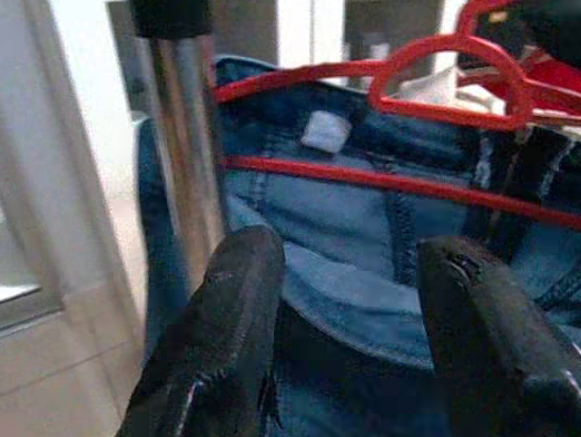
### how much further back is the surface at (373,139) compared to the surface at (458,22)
5.7 cm.

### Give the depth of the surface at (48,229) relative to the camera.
96.1 cm.

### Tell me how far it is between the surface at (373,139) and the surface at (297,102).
4.5 cm.

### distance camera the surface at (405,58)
19.8 cm.

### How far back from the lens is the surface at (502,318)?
6.5 cm.

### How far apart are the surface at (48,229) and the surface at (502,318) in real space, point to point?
104.2 cm.

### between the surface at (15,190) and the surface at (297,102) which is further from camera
The surface at (15,190).

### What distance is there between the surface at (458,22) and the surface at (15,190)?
97.8 cm.

